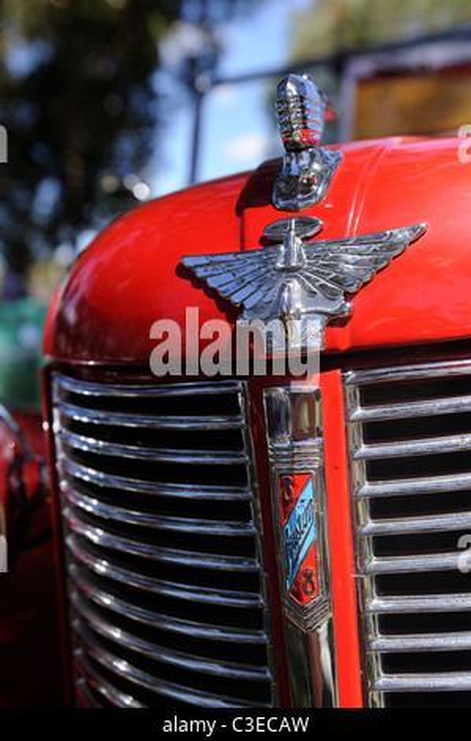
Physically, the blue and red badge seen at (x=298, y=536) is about 8.7 cm in length.
